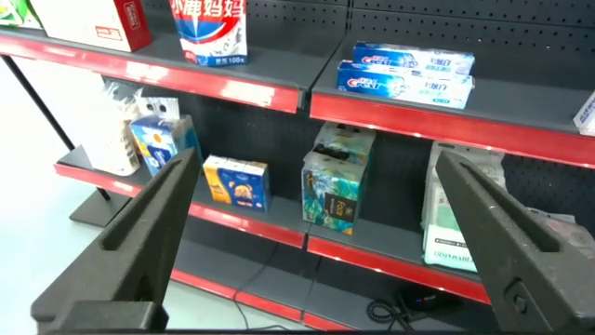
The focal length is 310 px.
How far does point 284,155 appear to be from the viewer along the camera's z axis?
966 mm

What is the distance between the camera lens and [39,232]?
1.285 m

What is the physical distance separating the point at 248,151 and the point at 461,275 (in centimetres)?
68.8

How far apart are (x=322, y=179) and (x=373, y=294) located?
557mm

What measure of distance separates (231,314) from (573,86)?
1.063 metres

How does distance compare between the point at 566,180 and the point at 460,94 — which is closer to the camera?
the point at 460,94

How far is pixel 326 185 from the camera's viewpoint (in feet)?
2.201

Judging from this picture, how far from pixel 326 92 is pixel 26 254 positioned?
1421 mm

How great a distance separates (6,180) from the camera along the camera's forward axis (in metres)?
1.494

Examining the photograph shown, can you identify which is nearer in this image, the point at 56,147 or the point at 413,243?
the point at 413,243

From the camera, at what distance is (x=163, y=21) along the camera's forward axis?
732mm

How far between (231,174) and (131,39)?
344 millimetres

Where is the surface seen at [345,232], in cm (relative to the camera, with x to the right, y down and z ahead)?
(11.2, 14.7, 75.8)

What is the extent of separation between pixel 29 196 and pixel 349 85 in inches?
65.81

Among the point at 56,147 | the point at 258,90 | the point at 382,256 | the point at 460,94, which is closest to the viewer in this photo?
the point at 460,94

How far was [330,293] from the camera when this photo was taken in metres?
1.005

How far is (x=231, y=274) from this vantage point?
103.3 cm

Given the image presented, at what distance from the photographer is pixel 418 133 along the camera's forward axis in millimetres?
466

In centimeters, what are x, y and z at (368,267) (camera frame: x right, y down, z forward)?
(16.4, 22.7, 73.2)

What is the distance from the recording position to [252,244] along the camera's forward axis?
112.7 cm

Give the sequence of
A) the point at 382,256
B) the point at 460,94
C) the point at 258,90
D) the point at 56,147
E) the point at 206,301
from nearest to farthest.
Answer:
the point at 460,94
the point at 258,90
the point at 382,256
the point at 206,301
the point at 56,147

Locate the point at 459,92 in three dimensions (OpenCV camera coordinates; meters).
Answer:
(0.235, -0.119, 0.450)

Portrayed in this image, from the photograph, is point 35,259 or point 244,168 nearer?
point 244,168
